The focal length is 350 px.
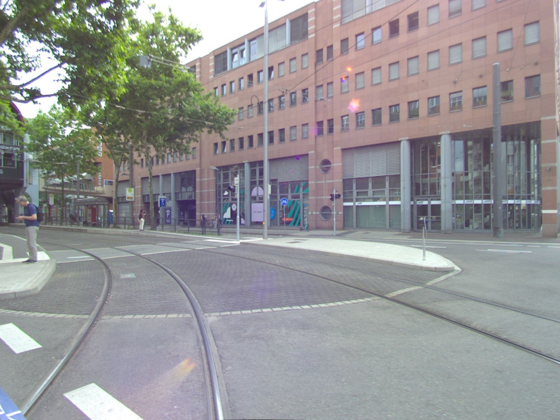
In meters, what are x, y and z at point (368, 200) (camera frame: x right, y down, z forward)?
(7.21, -0.77, 28.99)

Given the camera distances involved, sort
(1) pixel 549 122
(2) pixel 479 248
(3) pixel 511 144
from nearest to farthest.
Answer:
(2) pixel 479 248 → (1) pixel 549 122 → (3) pixel 511 144

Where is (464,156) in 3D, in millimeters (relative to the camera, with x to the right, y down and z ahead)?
(13053, -3665, 25459)

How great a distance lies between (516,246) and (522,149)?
14311mm

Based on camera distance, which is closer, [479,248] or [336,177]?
[479,248]

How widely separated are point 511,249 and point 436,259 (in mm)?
5886

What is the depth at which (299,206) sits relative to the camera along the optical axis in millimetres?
32886

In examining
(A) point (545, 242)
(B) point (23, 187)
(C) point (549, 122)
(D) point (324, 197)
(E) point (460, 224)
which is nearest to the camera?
(A) point (545, 242)

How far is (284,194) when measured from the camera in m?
33.9

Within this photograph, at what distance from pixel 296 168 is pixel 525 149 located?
688 inches

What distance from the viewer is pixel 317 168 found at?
3145 cm

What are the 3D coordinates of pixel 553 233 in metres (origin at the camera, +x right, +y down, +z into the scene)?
(15.79, 1.34, 21.04)

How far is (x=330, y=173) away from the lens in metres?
30.6

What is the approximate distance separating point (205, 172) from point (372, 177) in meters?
20.9

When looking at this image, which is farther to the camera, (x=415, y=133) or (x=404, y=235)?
(x=415, y=133)

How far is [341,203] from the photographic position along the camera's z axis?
29.8 meters

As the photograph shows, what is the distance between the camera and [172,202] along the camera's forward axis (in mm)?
45445

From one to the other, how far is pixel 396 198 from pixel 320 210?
22.0ft

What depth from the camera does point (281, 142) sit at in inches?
1325

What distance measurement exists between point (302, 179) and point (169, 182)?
21845 mm

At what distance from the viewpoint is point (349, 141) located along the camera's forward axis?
2922 centimetres

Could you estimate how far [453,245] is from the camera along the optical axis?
52.8 feet

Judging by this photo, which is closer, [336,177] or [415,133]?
[415,133]
